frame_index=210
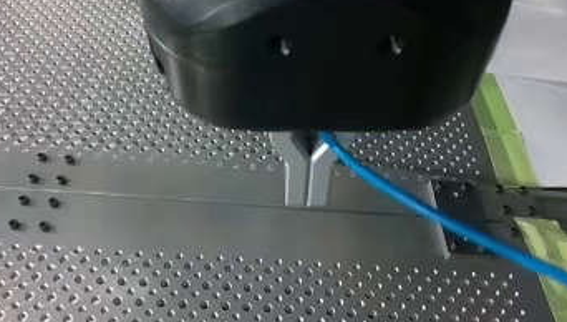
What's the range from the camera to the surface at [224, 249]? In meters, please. 0.512 m.
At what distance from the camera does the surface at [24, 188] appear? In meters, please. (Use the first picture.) 0.534 m.
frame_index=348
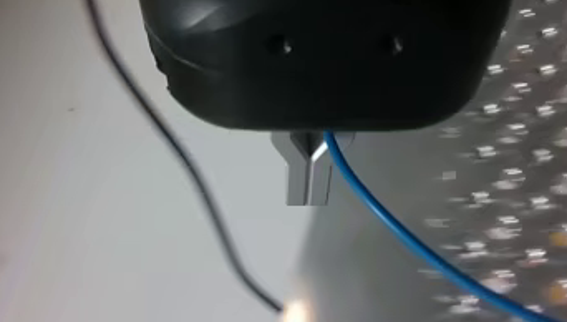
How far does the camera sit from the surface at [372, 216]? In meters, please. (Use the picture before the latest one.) 0.559 m.
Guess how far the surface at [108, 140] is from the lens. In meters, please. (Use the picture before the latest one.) 0.592 m.
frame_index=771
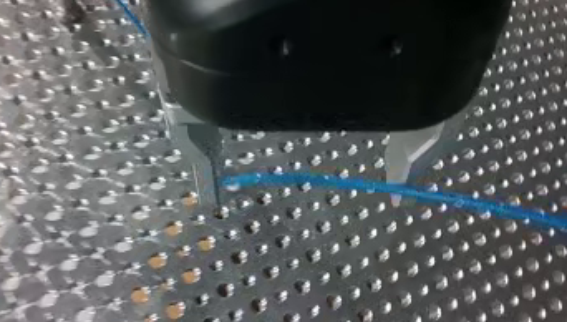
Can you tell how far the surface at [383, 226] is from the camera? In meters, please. 0.317 m.
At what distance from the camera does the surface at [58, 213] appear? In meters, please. 0.268 m.
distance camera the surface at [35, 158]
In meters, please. 0.276 m.
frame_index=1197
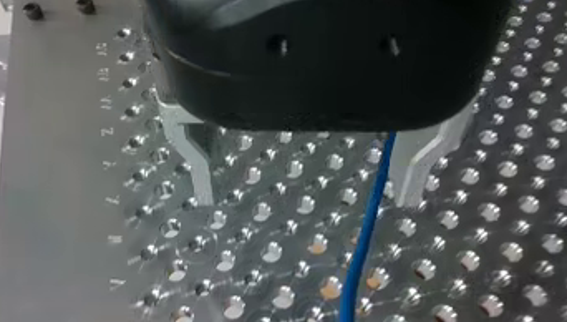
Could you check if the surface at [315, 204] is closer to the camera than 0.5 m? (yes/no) Yes.
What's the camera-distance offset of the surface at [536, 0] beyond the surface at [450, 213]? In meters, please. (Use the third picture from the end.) 0.035 m.
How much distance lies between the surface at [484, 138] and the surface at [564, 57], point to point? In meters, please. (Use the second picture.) 0.050 m.
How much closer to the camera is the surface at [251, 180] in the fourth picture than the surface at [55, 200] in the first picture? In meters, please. 0.293 m.
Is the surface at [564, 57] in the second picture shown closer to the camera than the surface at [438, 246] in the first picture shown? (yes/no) Yes.
